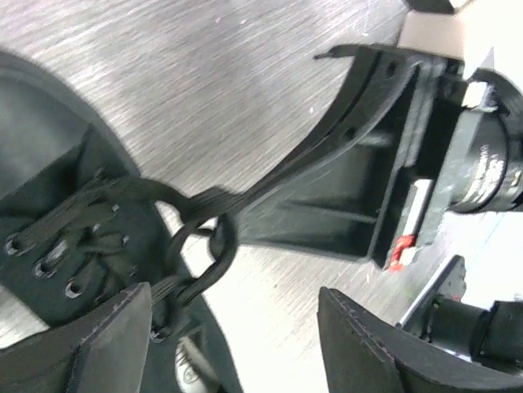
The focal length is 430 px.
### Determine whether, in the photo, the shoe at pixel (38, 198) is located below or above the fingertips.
Above

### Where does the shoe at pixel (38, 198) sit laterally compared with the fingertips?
Left: 8.0 centimetres

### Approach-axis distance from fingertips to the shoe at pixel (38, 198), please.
4.6 centimetres

